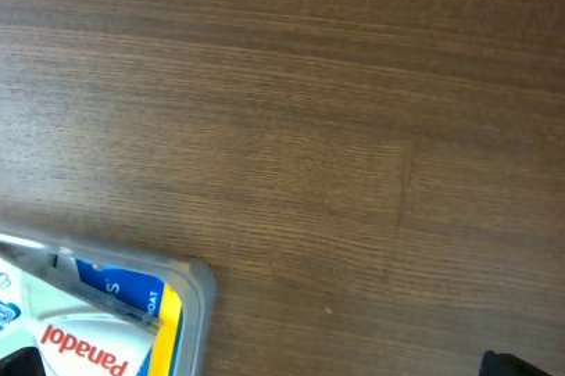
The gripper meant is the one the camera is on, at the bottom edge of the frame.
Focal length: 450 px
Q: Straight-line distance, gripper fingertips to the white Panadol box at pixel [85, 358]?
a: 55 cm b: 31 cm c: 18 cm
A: c
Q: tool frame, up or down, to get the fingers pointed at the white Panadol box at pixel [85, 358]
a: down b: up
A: a
